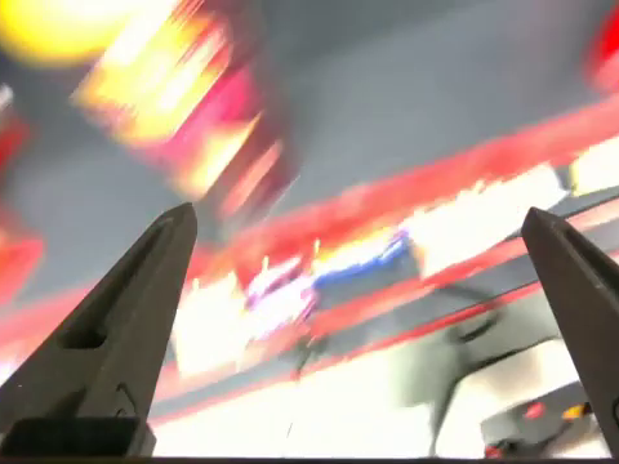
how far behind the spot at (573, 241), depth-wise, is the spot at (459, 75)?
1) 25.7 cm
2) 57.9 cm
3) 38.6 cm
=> 1) 25.7 cm
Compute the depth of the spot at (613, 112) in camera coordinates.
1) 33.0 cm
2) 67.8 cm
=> 1) 33.0 cm
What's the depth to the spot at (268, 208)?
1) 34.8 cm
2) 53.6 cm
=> 1) 34.8 cm
